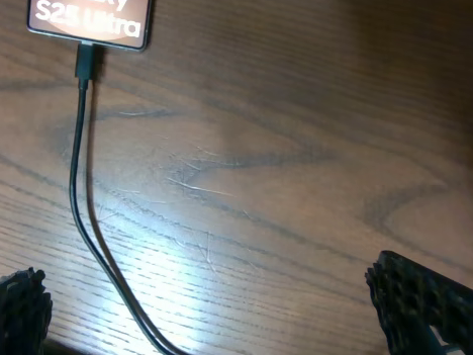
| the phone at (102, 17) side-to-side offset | Left by 6.6cm. |
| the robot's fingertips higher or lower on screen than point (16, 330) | Higher. |
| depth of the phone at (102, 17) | 22.5cm. |
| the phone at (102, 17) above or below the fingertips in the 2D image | Above. |
